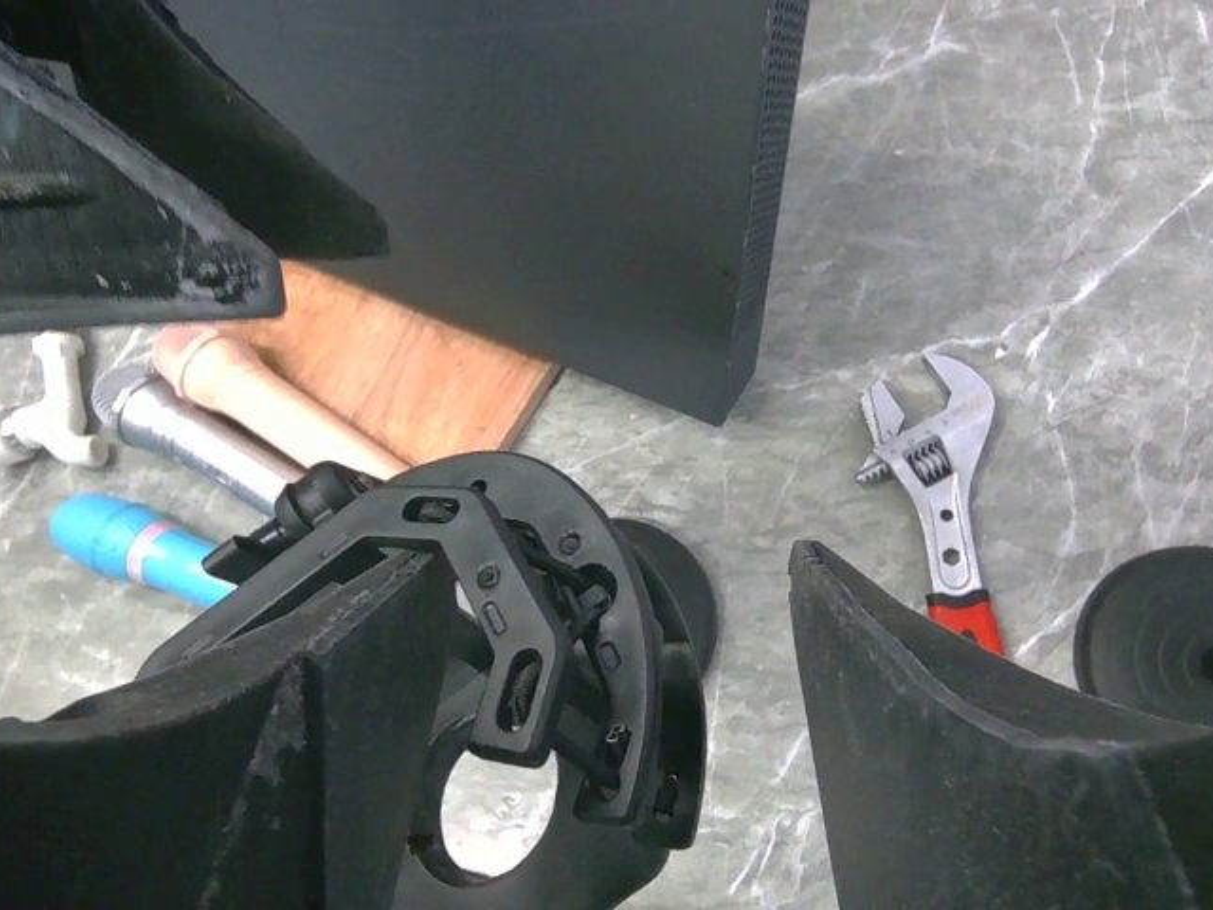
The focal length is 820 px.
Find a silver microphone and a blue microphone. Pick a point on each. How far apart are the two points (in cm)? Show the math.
Silver microphone: pixel (141, 408), depth: about 48.1 cm
Blue microphone: pixel (112, 531), depth: about 46.3 cm
Gap across the image: about 7.1 cm
Depth gap = 48.1 - 46.3 = 1.8 cm
Distance = sqrt(gap across the image^2 + depth gap^2) = sqrt(7.1^2 + 1.8^2) = 7.3 cm
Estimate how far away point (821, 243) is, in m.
0.471
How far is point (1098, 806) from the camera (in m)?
0.049
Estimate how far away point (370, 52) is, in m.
0.347
